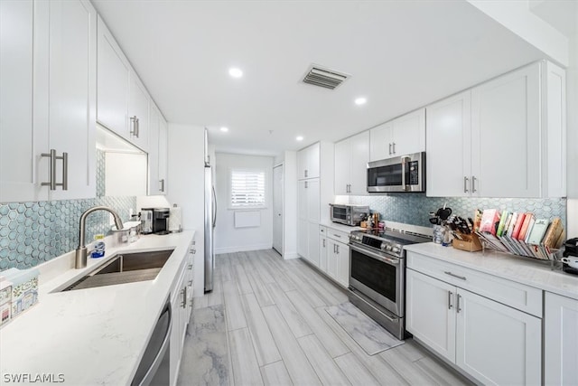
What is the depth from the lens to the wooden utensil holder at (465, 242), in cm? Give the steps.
Edge pixels: (451, 244), (481, 242)
Real span across the view ≈ 26.6 cm
Span in pixels = √((481 − 451)² + (244 − 242)²) = 30 px
Focal length ≈ 210 px
Depth = focal length × real span / span in pixels = 210 × 26.6 / 30 = 186.2 cm
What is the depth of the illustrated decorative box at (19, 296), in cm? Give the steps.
Edge pixels: (12, 268), (12, 318)
Real span across the view ≈ 21.9 cm
Span in pixels = 318 − 268 = 50 px
Depth = focal length × real span / span in pixels = 210 × 21.9 / 50 = 92.0 cm
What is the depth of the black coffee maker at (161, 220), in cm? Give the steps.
Edge pixels: (161, 208), (161, 232)
Real span across the view ≈ 30.5 cm
Span in pixels = 232 − 208 = 24 px
Depth = focal length × real span / span in pixels = 210 × 30.5 / 24 = 266.9 cm
